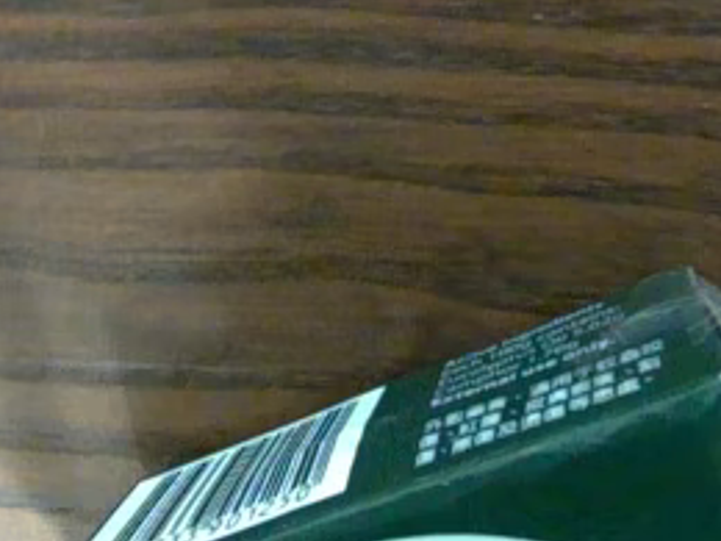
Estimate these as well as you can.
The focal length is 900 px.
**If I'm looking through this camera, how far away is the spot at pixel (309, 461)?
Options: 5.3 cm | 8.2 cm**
8.2 cm

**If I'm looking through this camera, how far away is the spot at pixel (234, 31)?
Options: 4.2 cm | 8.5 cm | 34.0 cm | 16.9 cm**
8.5 cm

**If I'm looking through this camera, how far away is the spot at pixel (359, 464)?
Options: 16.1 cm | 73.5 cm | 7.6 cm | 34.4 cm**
7.6 cm

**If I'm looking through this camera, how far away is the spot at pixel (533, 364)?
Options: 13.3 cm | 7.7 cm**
7.7 cm

